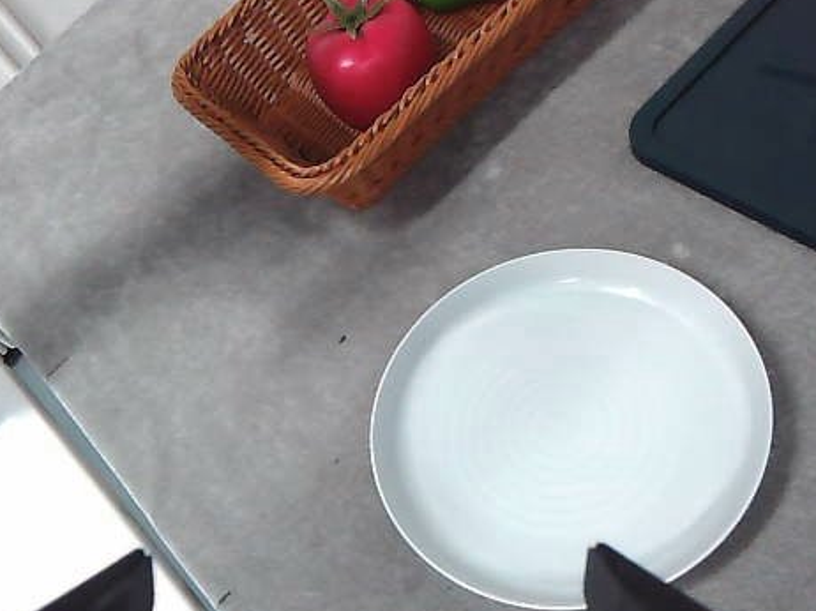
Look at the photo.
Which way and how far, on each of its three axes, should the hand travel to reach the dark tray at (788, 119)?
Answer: 0.218 meters to the right, 0.048 meters up, 0.334 meters forward
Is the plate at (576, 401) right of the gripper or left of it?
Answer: right
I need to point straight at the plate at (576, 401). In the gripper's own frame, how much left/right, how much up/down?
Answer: 0.101 meters to the right, 0.079 meters down
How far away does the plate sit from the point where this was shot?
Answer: 0.391 meters
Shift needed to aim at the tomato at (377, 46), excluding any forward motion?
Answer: 0.004 meters to the right, 0.085 meters up
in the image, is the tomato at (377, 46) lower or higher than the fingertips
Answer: higher
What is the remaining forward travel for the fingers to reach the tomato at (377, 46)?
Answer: 0.391 meters
